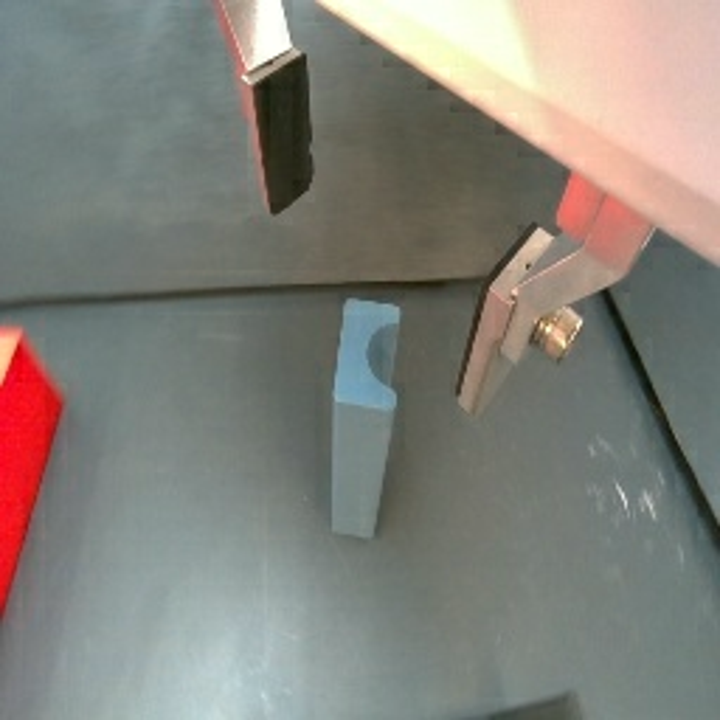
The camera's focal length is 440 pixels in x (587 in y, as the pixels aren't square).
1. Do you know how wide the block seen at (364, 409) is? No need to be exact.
2 cm
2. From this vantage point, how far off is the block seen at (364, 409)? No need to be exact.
16 cm
